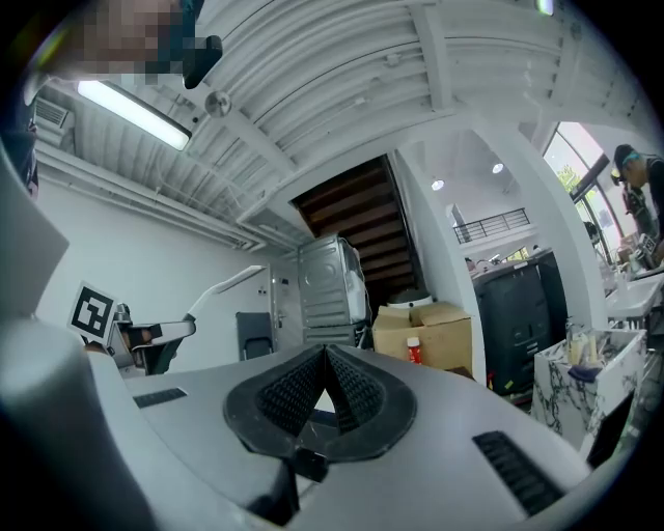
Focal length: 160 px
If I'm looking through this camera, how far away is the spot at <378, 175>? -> Roughly 1.64 m
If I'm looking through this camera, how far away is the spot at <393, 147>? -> Roughly 1.27 m
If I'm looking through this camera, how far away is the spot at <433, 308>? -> Roughly 0.98 m
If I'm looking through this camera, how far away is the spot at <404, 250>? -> Roughly 2.31 m
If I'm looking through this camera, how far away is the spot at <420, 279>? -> Roughly 2.59 m
